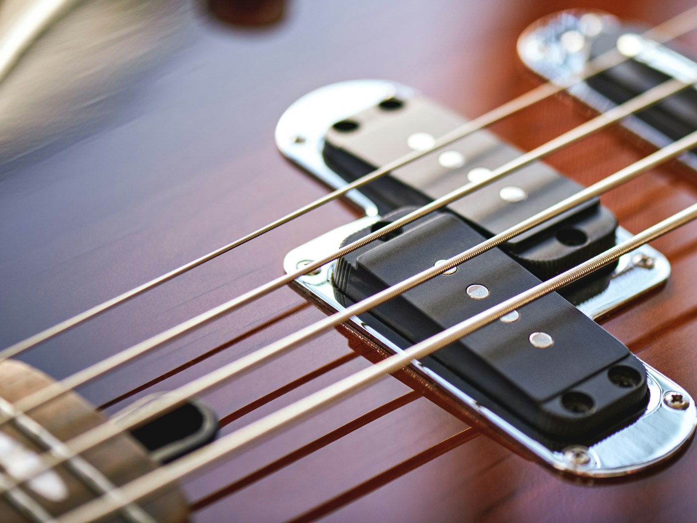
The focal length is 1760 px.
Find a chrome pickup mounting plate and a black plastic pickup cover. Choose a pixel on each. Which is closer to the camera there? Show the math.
Chrome pickup mounting plate: pixel (570, 57), depth ≈ 42.4 cm
Black plastic pickup cover: pixel (500, 348), depth ≈ 32.5 cm
Comparison: 32.5 < 42.4
Answer: black plastic pickup cover
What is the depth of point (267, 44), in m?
0.420
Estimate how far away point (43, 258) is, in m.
0.349
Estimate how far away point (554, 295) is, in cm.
33.7
